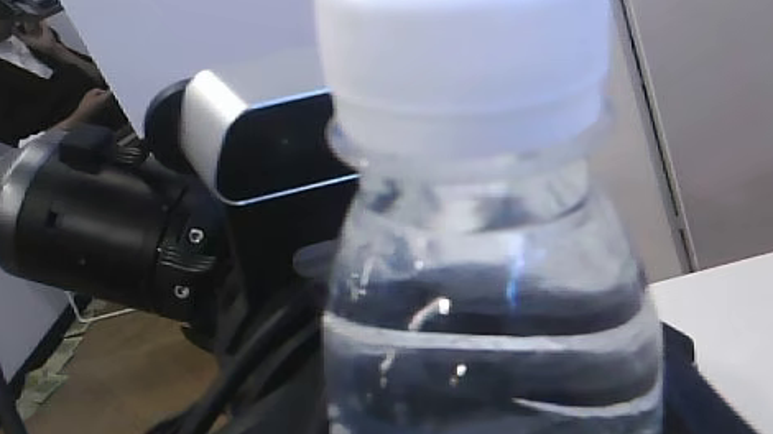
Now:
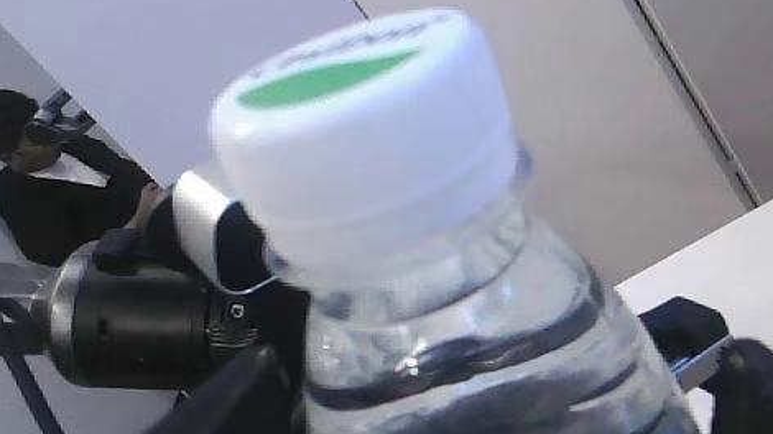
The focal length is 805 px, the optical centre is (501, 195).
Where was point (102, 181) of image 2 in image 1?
[46, 74]
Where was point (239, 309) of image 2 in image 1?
[197, 234]
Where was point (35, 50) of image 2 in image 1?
out of view
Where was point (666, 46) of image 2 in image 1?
[648, 92]
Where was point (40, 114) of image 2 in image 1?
out of view
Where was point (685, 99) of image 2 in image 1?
[652, 146]
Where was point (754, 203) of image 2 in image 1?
[690, 263]
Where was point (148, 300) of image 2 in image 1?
[106, 204]
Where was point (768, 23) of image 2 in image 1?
[748, 96]
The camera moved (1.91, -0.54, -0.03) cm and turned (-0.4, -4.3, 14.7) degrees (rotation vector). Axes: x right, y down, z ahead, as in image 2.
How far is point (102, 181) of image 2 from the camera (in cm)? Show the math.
Match in image 1: (46, 74)
Lens distortion: small
With the camera's turn undone = (46, 74) rotated by (0.4, 4.3, -14.7) degrees = (106, 181)
Parallax in x = 106 - 102 = 4 px, too small to triangulate
Depth by eye ≈ 251.3 cm
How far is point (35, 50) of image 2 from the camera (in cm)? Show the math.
Match in image 1: out of view, so can't triangulate
Depth by eye ≈ 114.5 cm
